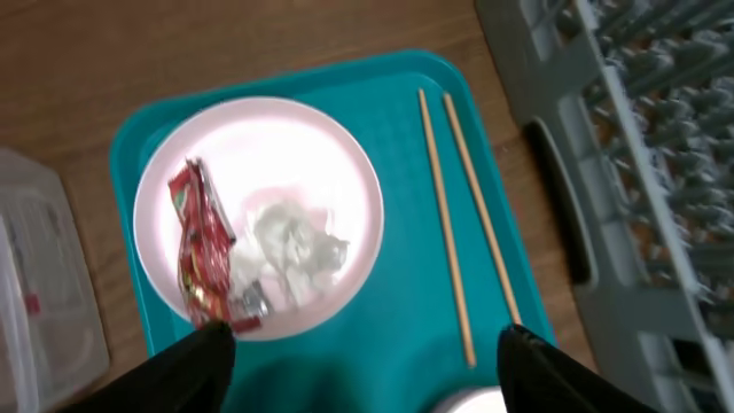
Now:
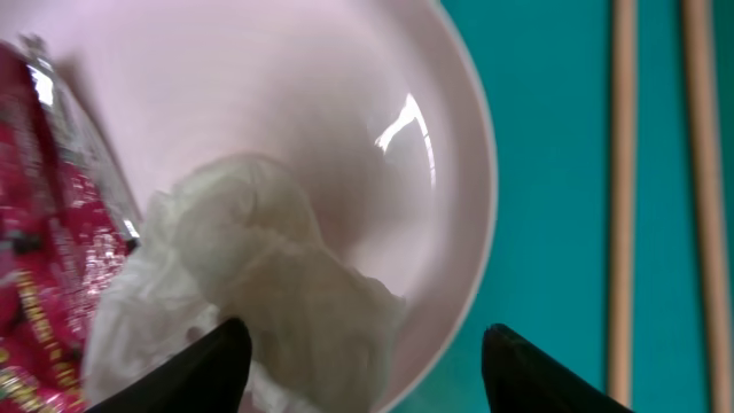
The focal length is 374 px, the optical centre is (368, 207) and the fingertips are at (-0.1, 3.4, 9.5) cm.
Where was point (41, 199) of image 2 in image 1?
[199, 220]
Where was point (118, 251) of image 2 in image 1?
[226, 243]
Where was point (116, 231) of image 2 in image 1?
[226, 234]
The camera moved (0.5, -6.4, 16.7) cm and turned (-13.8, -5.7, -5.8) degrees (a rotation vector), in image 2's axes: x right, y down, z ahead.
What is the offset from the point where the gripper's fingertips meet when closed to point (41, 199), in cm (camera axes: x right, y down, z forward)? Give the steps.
Match in image 1: (199, 220)
Lens distortion: small
Corrected for the turn = (199, 220) rotated by (13.8, 5.7, 5.8) degrees = (243, 115)
Shift in x = 243 − 41 = 202 px
Pixels from centre = 243 − 368 = -125 px
Depth = (focal length × move right − pixels from centre × move ahead) ÷ shift = (374 × 0.5 − (-125) × 16.7) ÷ 202 = (187 − (-2087.5)) ÷ 202 = 2274.5 ÷ 202 = 11.3 cm
Right of the camera = (x − centre x) × depth ÷ focal length = (41 − 368) × 11.3 ÷ 374 = -9.9 cm
Down from the camera = (y − centre y) × depth ÷ focal length = (199 − 207) × 11.3 ÷ 374 = -0.2 cm
From the fingertips = (right, down, depth) − fingertips = (-9.9, -0.2, 11.3) − (-0.1, 3.4, 9.5) = (-9.8, -3.6, 1.8) cm
Between the fingers? no
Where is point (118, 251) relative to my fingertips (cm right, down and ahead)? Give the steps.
Match in image 1: (226, 243)
Lens distortion: small
Corrected for the turn = (226, 243) rotated by (13.8, 5.7, 5.8) degrees = (268, 140)
Shift in x = 268 − 118 = 150 px
Pixels from centre = 268 − 368 = -100 px
Depth = (focal length × move right − pixels from centre × move ahead) ÷ shift = (374 × 0.5 − (-100) × 16.7) ÷ 150 = (187 − (-1670)) ÷ 150 = 1857 ÷ 150 = 12.4 cm
Right of the camera = (x − centre x) × depth ÷ focal length = (118 − 368) × 12.4 ÷ 374 = -8.3 cm
Down from the camera = (y − centre y) × depth ÷ focal length = (251 − 207) × 12.4 ÷ 374 = 1.5 cm
From the fingertips = (right, down, depth) − fingertips = (-8.3, 1.5, 12.4) − (-0.1, 3.4, 9.5) = (-8.2, -1.9, 2.9) cm
Between the fingers? no
